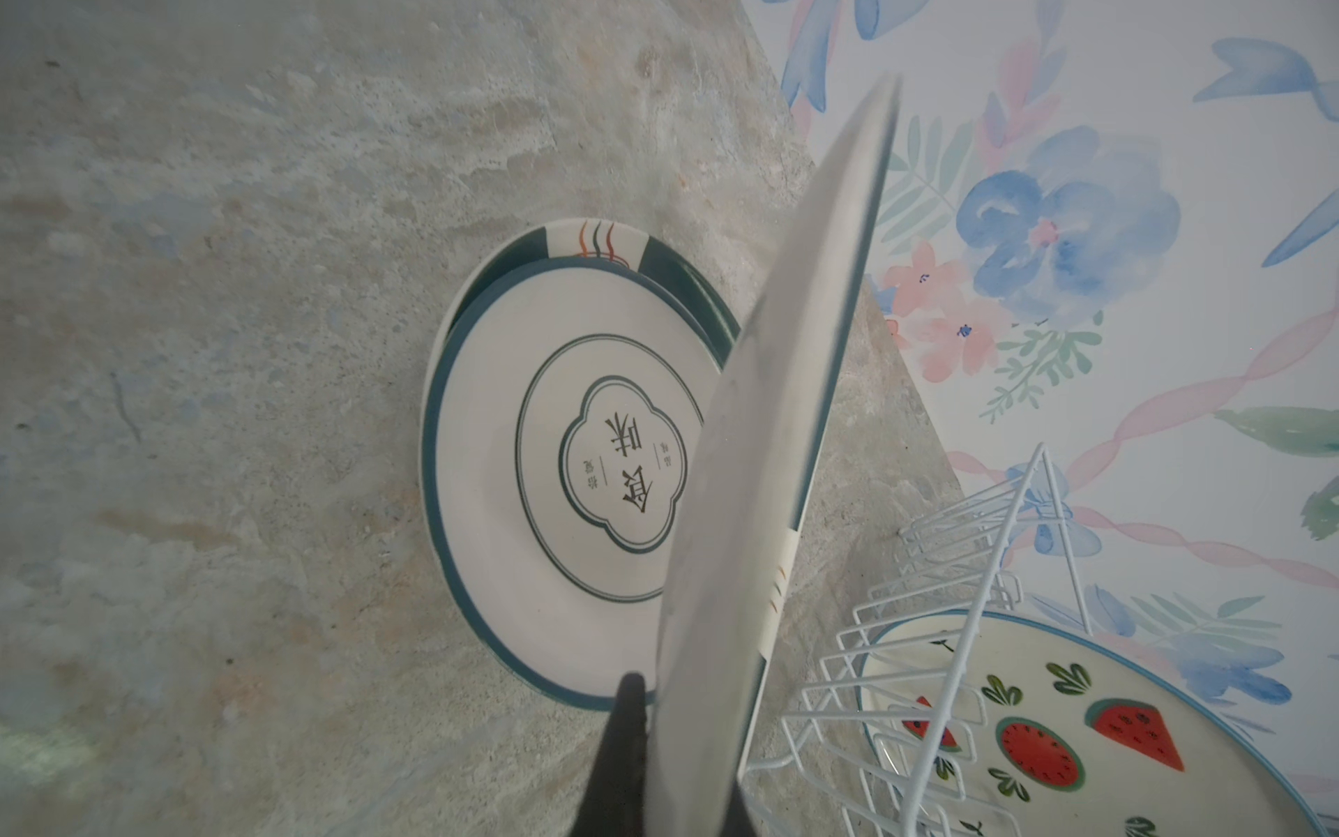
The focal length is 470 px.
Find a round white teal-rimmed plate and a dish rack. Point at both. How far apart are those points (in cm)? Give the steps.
Round white teal-rimmed plate: pixel (588, 333), depth ≈ 21.7 cm
Dish rack: pixel (858, 754), depth ≈ 33.5 cm
Gap in the image plane ≈ 31.2 cm
Depth gap = 33.5 - 21.7 = 11.8 cm
Distance = sqrt(gap in the image plane^2 + depth gap^2) = sqrt(31.2^2 + 11.8^2) = 33.4 cm
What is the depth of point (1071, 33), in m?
0.332
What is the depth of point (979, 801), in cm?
30.0
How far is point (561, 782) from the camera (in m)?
0.192
